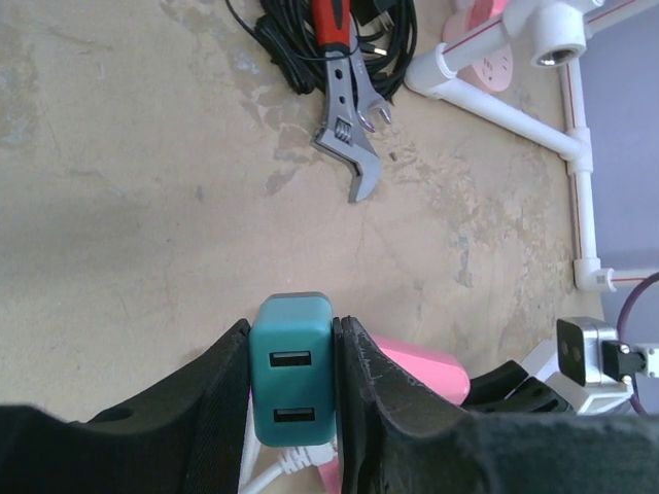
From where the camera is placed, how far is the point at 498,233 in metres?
0.529

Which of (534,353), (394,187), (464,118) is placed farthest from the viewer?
(534,353)

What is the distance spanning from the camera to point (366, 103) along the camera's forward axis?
0.380 m

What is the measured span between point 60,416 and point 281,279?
0.526ft

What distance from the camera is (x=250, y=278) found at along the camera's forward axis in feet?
1.027

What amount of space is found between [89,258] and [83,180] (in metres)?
0.045

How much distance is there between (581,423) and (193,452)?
0.054m

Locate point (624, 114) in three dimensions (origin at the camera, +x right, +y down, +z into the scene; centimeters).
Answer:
(44.7, -20.1, 67.1)

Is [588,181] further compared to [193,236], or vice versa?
[588,181]

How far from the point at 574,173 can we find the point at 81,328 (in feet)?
2.187

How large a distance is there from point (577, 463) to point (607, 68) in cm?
81.3

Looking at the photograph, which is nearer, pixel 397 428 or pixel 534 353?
pixel 397 428

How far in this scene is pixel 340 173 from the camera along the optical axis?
1.237ft

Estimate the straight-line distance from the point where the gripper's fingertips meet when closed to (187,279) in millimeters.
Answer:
159

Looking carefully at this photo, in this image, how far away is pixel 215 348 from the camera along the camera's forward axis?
117 millimetres

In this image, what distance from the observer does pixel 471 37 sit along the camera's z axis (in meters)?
0.376

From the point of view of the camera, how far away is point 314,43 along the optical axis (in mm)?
357

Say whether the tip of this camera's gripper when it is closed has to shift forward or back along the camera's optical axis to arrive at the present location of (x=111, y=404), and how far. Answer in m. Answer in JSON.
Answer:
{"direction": "forward", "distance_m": 0.100}

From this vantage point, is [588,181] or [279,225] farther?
[588,181]

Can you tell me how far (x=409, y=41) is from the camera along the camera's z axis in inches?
16.61

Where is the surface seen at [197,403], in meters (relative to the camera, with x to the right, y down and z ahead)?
(-0.024, 0.029, 0.080)

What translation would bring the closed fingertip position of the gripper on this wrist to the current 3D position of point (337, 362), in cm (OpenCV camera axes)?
(1.2, 0.9, -1.6)

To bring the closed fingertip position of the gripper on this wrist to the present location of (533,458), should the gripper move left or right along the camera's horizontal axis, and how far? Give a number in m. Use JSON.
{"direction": "right", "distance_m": 0.027}

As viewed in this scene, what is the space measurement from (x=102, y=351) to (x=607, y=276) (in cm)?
62.6

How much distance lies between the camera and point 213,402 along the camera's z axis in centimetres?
8.3

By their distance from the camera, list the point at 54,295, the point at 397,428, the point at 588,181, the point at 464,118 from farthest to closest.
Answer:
the point at 588,181, the point at 464,118, the point at 54,295, the point at 397,428

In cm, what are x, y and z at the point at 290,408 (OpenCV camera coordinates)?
(-1.2, 4.9, 13.2)
